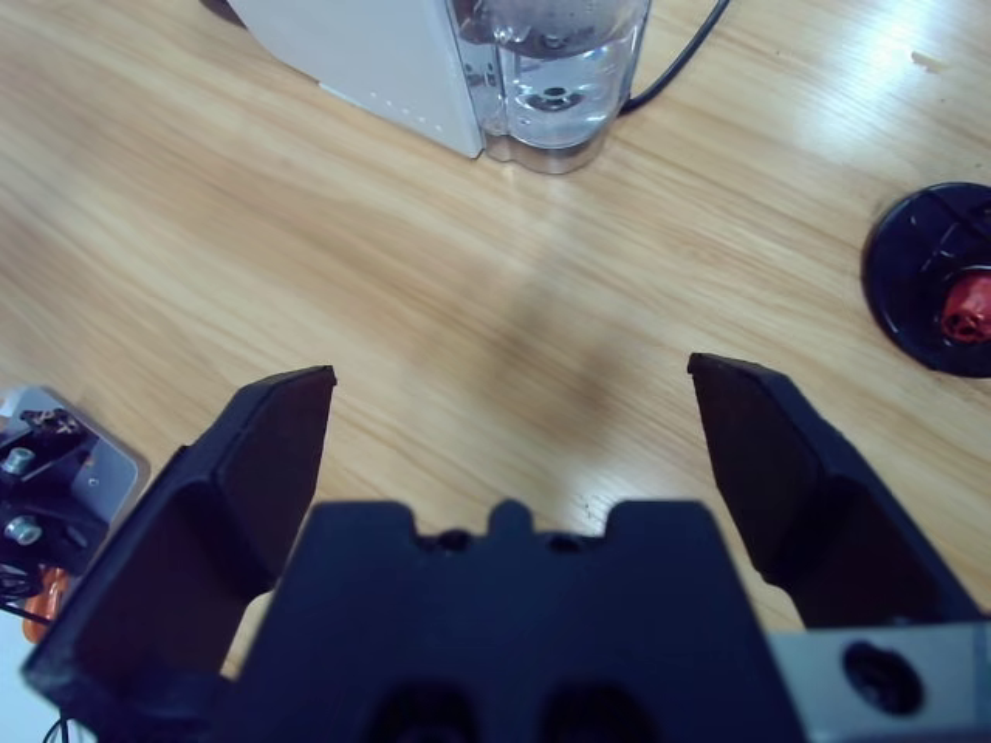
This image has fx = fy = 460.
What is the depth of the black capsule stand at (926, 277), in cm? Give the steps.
Actual size ~ 9.9 cm
Endpoints: (926, 189), (926, 366)
Size in pixels = 366 - 189 = 177 px
Distance = focal length * actual size / size in pixels = 460 * 9.9 / 177 = 25.7 cm
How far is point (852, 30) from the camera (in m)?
0.27
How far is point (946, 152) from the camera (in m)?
0.26
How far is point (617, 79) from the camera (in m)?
0.23
